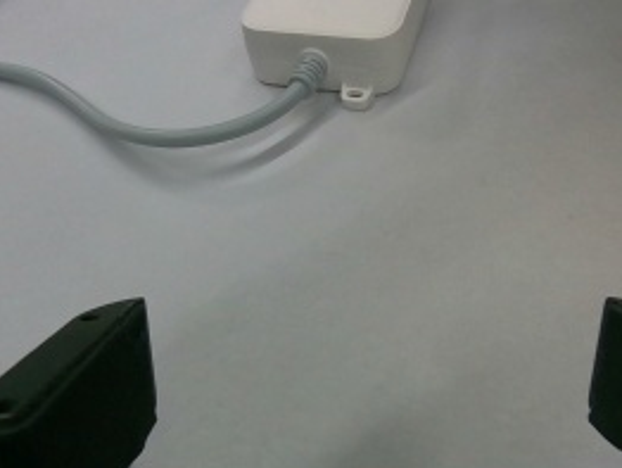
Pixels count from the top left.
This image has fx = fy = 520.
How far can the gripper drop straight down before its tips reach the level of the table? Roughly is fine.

5 centimetres

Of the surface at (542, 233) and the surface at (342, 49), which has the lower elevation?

The surface at (542, 233)

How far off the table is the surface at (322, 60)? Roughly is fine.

2 centimetres

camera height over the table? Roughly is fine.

15 centimetres

